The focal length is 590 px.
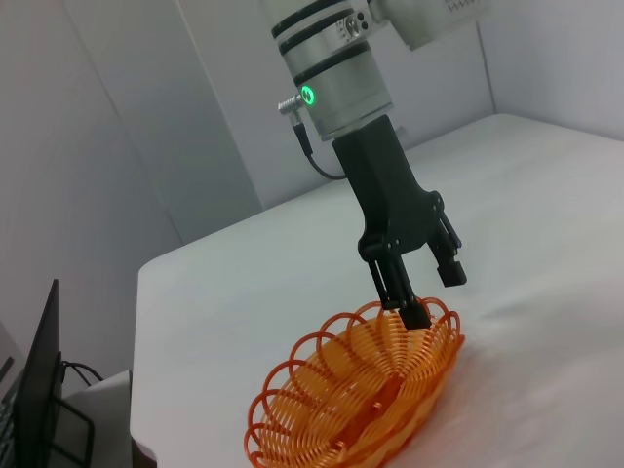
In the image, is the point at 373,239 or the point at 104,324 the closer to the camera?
the point at 373,239

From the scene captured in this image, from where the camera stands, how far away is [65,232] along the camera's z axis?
1.241 meters

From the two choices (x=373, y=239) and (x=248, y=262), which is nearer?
(x=373, y=239)

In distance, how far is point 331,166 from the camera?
35.95 inches

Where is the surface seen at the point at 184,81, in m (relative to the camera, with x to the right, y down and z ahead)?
(-0.266, -0.307, 1.182)

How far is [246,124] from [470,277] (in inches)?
17.89

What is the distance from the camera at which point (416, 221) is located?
40.1 centimetres

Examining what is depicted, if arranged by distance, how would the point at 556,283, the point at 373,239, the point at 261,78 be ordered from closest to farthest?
the point at 373,239 < the point at 556,283 < the point at 261,78

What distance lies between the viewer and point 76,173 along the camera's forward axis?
1201mm

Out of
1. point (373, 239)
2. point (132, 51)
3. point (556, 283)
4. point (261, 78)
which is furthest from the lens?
point (132, 51)

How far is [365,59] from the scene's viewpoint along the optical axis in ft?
1.218

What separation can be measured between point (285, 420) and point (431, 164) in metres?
0.493

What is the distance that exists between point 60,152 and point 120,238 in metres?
0.211

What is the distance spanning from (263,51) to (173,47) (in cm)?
40.2

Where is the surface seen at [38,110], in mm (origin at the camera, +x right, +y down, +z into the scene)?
(-539, -241, 1148)

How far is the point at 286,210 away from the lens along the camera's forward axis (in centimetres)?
86.8

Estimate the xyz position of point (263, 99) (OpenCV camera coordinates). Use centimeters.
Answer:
(-7.9, -19.6, 85.4)

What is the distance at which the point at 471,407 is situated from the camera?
1.305ft

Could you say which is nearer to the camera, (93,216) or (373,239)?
(373,239)

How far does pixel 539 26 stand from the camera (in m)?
0.756

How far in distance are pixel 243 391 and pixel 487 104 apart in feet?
2.090

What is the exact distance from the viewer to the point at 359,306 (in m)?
0.559

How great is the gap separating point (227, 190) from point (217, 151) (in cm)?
8.9
